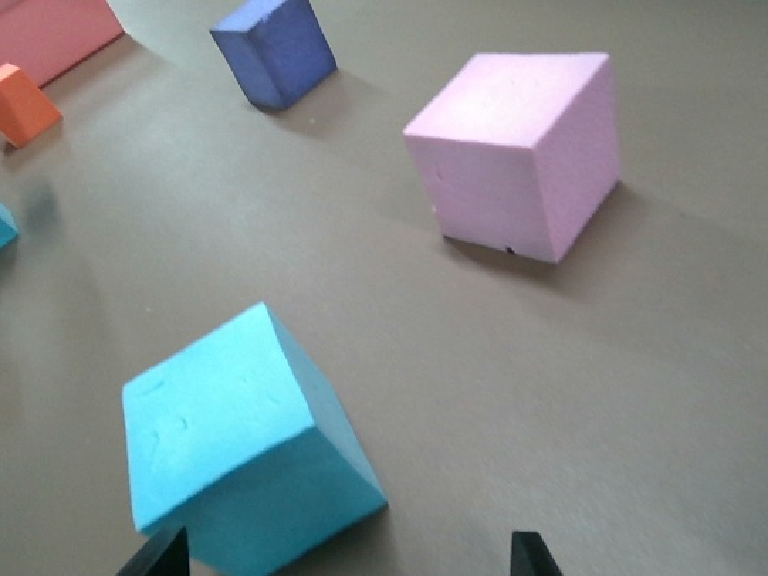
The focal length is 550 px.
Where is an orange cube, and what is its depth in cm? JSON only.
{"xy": [10, 100], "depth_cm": 59.8}
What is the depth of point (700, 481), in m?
0.168
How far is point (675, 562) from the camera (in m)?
0.157
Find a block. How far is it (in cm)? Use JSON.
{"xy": [511, 148], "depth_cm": 20.3}
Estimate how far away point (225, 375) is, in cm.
17.9
